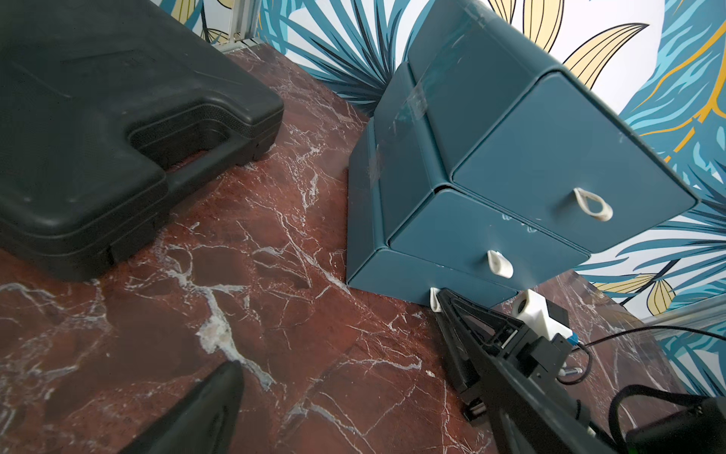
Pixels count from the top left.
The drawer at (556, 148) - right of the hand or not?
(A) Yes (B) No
(A)
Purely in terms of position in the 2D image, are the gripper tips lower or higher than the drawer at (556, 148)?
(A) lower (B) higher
(A)
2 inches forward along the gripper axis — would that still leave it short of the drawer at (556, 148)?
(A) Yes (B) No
(A)
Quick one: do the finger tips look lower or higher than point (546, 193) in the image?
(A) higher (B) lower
(B)
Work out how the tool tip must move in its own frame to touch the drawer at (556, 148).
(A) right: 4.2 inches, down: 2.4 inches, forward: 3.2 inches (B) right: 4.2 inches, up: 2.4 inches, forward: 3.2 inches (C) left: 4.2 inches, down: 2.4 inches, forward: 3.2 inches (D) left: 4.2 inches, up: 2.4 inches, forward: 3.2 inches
(B)
